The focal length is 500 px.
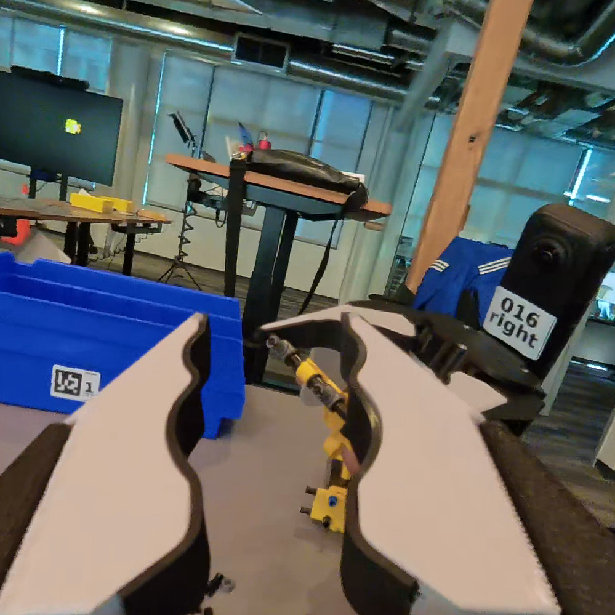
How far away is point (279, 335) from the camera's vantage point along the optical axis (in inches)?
8.55

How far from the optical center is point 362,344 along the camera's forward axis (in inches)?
4.69

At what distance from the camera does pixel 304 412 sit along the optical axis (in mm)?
579

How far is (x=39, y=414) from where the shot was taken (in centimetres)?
41.1

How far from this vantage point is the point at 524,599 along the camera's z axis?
0.06 meters

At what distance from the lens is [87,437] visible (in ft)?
0.28

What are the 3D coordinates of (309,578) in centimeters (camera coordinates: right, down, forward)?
(0.0, 17.1, 29.0)

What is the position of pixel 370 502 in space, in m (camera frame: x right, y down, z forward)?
(0.010, 0.031, 0.075)

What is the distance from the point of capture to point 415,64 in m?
5.42

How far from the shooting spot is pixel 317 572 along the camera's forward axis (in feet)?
0.98

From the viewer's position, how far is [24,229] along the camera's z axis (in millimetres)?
4178
